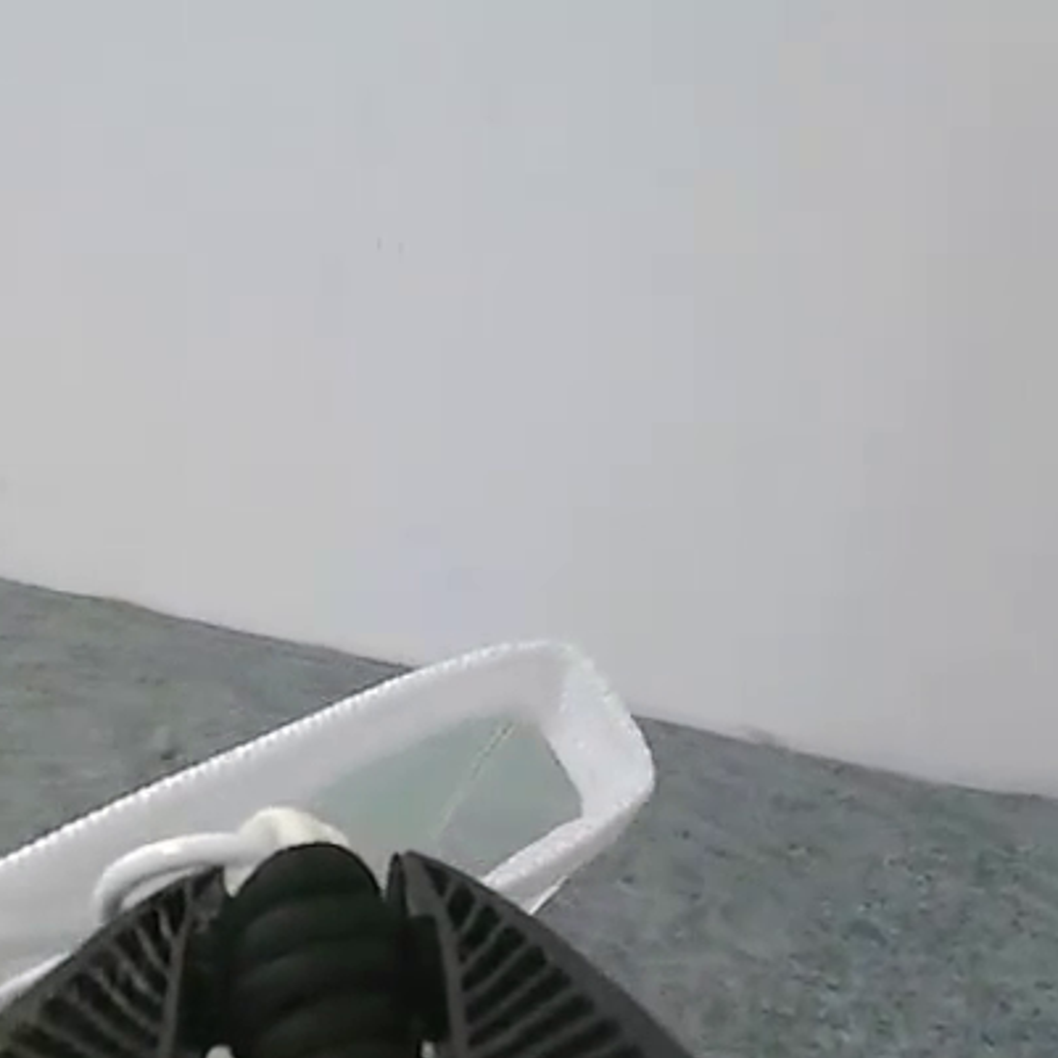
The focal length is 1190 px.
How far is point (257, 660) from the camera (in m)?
0.533
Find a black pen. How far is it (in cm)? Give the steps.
Pixel: (320, 1054)
Edge pixels: (234, 1057), (424, 1044)
Apparent span = sqrt((424 - 234)**2 + (1057 - 1044)**2) = 190 px
Physical span ~ 1.7 cm
Depth = focal length * physical span / apparent span = 1190 * 1.7 / 190 = 10.6 cm
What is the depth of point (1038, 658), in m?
0.447
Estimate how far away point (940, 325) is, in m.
0.403
